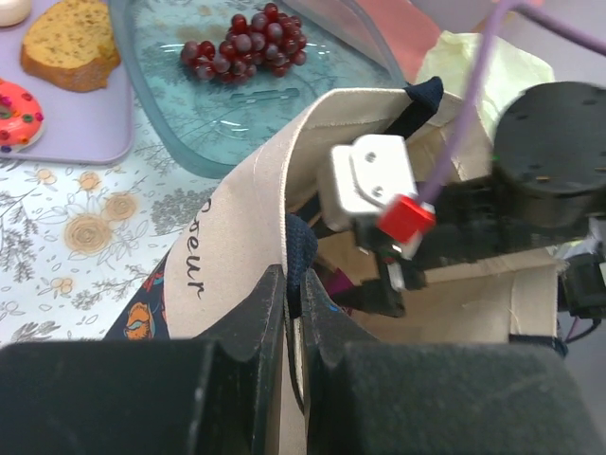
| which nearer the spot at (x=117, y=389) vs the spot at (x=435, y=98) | The spot at (x=117, y=389). |
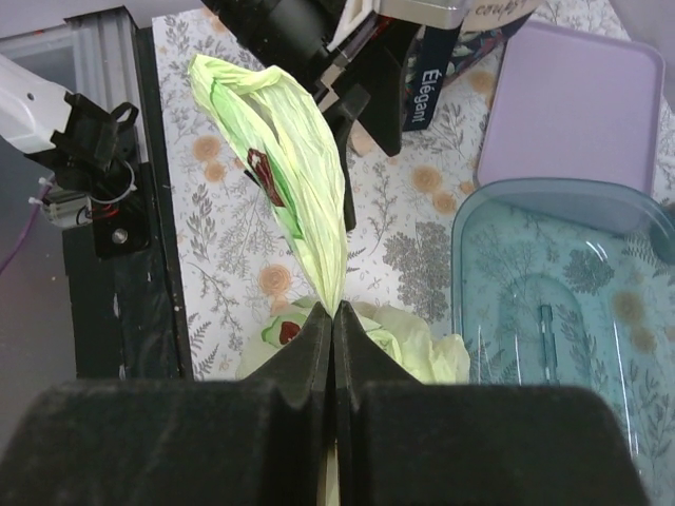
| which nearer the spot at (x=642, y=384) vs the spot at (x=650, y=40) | The spot at (x=642, y=384). |
